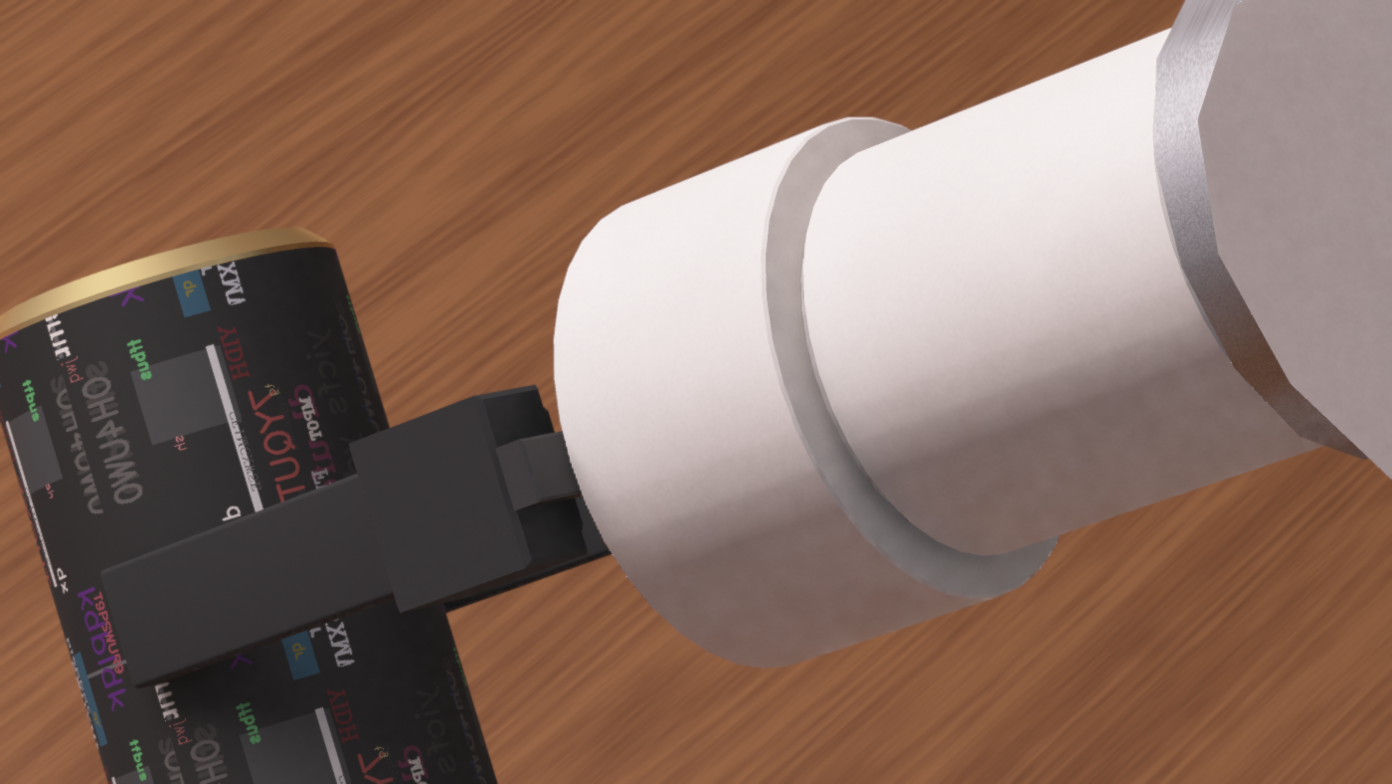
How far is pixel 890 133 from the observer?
919mm

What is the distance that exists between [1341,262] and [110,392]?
0.830 ft

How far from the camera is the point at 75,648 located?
98.7 cm

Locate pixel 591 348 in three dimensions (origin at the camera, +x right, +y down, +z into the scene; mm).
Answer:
(-17, -7, 901)

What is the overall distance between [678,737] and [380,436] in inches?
22.01

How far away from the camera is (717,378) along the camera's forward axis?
88.3cm

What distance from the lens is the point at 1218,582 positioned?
1.509 m

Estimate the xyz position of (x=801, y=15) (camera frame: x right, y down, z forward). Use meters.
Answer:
(0.033, -0.116, 1.724)

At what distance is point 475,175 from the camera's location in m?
1.660

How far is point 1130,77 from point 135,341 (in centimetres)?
20.3

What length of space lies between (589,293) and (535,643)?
23.32 inches

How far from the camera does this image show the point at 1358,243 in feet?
2.645

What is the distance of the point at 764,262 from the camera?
88.1 cm

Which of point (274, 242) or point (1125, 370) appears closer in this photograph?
point (1125, 370)

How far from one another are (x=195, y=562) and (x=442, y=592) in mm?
63

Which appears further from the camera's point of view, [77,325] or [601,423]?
[77,325]

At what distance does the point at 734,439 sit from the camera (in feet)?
2.895

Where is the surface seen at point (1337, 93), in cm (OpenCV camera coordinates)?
(9.1, -4.2, 79.4)

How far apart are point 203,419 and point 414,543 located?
7.4 centimetres

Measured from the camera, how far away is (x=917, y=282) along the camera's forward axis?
86.7 centimetres

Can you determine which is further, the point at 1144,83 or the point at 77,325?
the point at 77,325
